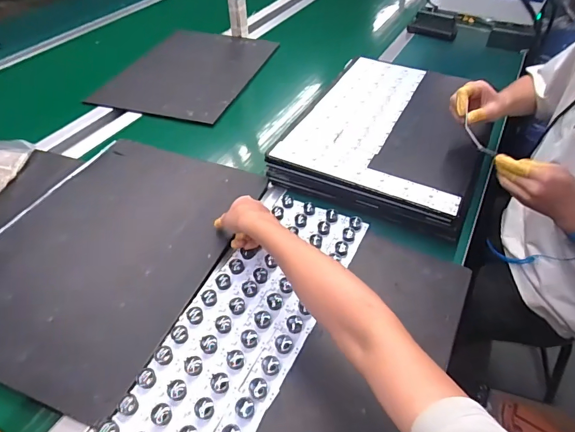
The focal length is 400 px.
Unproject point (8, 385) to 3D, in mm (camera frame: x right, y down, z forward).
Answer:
(-351, 212, 520)

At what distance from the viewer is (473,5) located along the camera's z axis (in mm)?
1325

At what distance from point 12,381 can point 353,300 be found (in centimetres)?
44.9

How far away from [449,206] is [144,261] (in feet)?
1.646

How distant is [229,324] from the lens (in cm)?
57.5

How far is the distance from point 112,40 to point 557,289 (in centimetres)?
140.5

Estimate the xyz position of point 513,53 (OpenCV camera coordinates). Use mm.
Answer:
(691, -495, 1180)

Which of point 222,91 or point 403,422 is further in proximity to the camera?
point 222,91

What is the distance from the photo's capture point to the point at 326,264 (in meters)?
0.451

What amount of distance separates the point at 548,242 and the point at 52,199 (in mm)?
911

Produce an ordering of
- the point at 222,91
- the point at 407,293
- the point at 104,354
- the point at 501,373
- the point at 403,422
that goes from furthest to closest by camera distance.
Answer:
the point at 501,373, the point at 222,91, the point at 407,293, the point at 104,354, the point at 403,422

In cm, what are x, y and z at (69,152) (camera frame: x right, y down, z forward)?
(-47.4, -13.7, 89.0)

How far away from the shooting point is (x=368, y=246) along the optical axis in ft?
2.212

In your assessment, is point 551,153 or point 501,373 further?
point 501,373

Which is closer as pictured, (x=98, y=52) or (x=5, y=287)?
(x=5, y=287)

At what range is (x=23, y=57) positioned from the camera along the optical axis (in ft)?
3.927

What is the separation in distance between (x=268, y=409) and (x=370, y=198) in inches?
14.87

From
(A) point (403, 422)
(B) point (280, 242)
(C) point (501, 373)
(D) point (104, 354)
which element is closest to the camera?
(A) point (403, 422)

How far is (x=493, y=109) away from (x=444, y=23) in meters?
0.748

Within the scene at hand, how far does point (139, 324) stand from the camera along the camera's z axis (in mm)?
576

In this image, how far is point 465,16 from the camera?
4.437 feet

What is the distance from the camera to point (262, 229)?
1.724 feet

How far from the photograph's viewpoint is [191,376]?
1.731 feet
